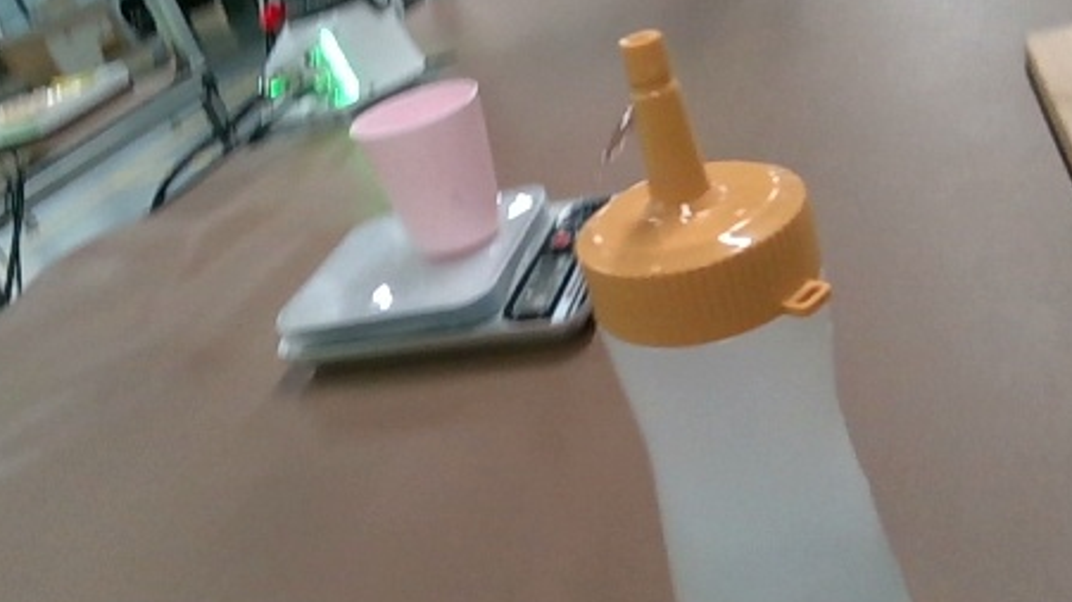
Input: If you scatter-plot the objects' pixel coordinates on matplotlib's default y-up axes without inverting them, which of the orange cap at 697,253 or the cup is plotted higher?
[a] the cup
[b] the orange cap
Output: [b] the orange cap
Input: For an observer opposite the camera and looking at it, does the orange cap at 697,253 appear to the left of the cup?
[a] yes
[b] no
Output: [a] yes
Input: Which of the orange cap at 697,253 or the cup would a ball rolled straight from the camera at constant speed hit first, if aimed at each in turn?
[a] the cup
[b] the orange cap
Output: [b] the orange cap
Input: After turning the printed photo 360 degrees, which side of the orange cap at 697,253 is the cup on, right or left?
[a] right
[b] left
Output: [b] left
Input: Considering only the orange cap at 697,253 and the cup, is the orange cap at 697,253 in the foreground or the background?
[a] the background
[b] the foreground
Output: [b] the foreground
